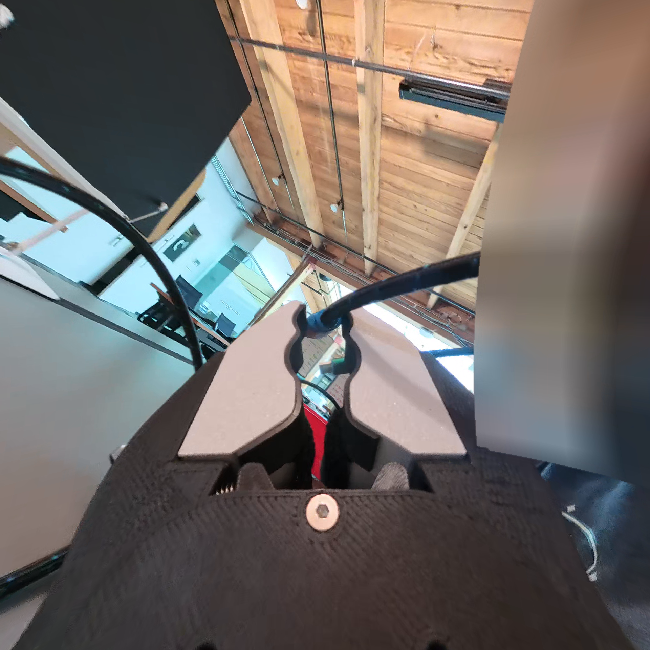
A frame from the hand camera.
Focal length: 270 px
range the grey table at pixel (52,404) to the black panel at pixel (105,88):
458 mm.
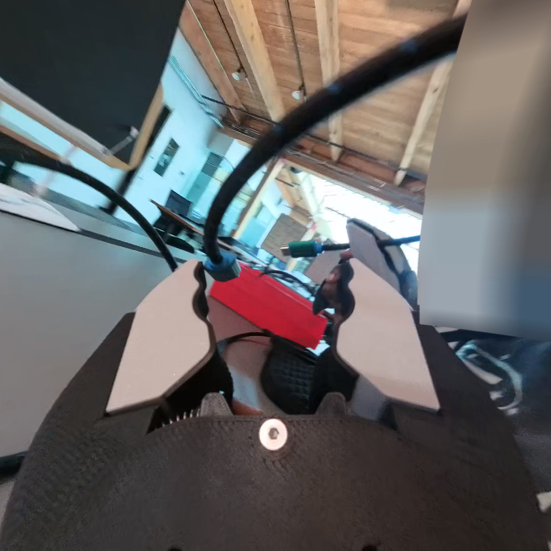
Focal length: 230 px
range the green plug at pixel (301,249) to the red bin at pixel (268,301):
317 mm.
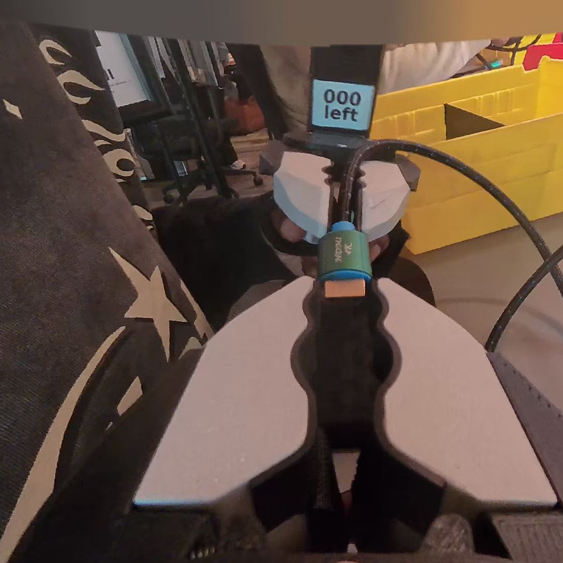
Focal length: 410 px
range the spot at pixel (310,314) to the yellow bin at pixel (543,139):
313 mm.
